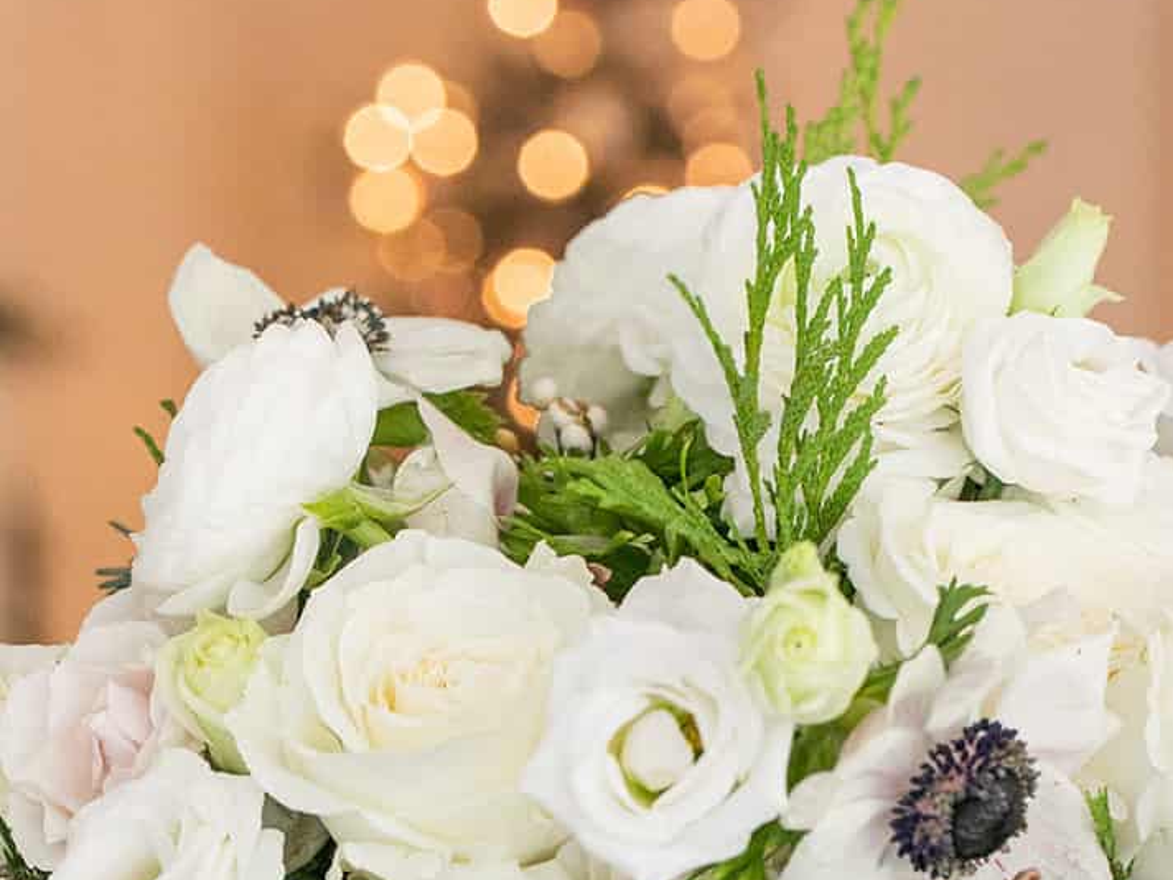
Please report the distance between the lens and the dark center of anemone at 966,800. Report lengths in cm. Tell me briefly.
Somewhere near 74.8cm.
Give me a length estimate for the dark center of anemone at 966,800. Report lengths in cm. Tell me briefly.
close to 3.1cm
